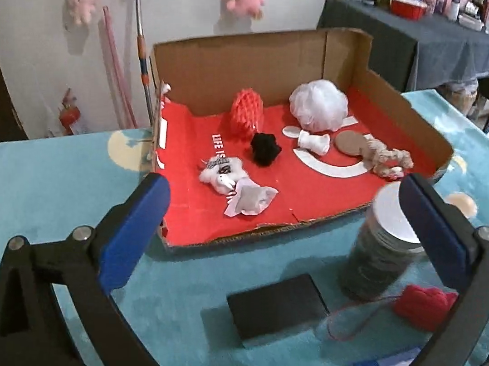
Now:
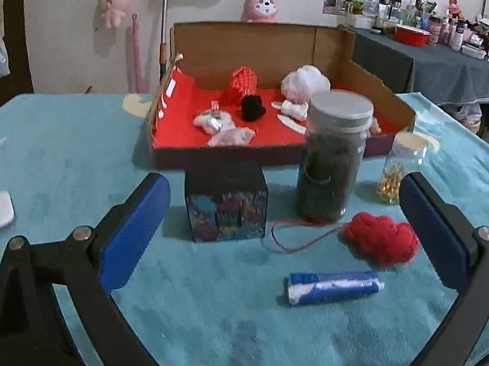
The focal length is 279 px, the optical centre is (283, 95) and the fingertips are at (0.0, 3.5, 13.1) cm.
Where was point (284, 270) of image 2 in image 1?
[344, 361]
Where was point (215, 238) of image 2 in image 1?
[266, 339]
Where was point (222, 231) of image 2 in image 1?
[271, 331]
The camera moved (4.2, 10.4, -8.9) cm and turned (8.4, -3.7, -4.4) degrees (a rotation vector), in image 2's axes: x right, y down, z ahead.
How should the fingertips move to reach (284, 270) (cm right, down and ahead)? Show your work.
Match in image 1: (344, 361)
Lens distortion: too large to triangulate
Depth by eye ≈ 20.6 cm
Right of the camera ≈ 0.1 cm
Down from the camera ≈ 15.2 cm
From the fingertips = (right, down, depth) - fingertips = (0.1, 15.2, 20.6) - (0.0, 3.5, 13.1) = (0.1, 11.7, 7.5) cm
Is that point where the fingertips would close? no
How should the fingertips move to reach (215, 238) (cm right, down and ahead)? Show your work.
Match in image 1: (266, 339)
Lens distortion: too large to triangulate
Depth by eye ≈ 22.5 cm
Right of the camera ≈ -6.2 cm
Down from the camera ≈ 13.1 cm
From the fingertips = (right, down, depth) - fingertips = (-6.2, 13.1, 22.5) - (0.0, 3.5, 13.1) = (-6.2, 9.6, 9.4) cm
Is that point where the fingertips would close? no
